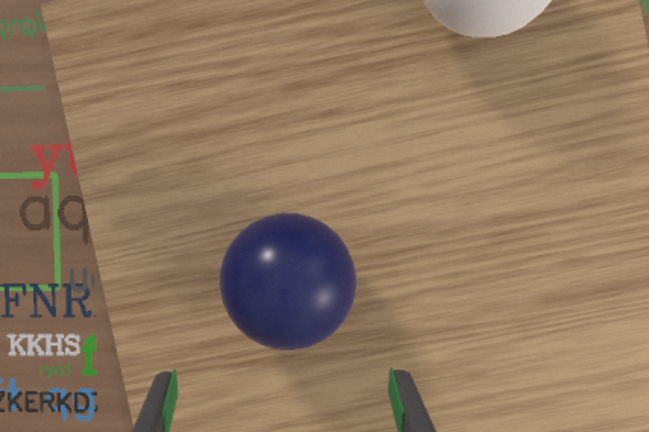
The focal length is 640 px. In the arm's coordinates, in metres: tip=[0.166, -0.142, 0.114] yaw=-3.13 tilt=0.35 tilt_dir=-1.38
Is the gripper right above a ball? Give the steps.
Ball: pixel (287, 281)
Going straight down, the gripper lands at: (298, 302)
Gap right in the picture ≈ -0.004 m
Gap up in the picture ≈ 0.008 m
Picture right, in the arm's axes = (cos(yaw), sin(yaw)) = (cos(-3.13), sin(-3.13)) = (-1.000, -0.012)
Picture up, in the arm's axes = (-sin(yaw), cos(yaw)) = (0.012, -1.000)
Move = gap right * picture right + gap up * picture up = -0.004 * (-1.000, -0.012) + 0.008 * (0.012, -1.000) = (0.004, -0.008) m
Target = tip + move = (0.166, -0.142) + (0.004, -0.008) = (0.170, -0.150) m
Distance to move = sqrt(0.004^2 + (-0.008)^2) = 0.009 m
Lined up (within 0.02 m)? 0.009 < 0.02, so yes
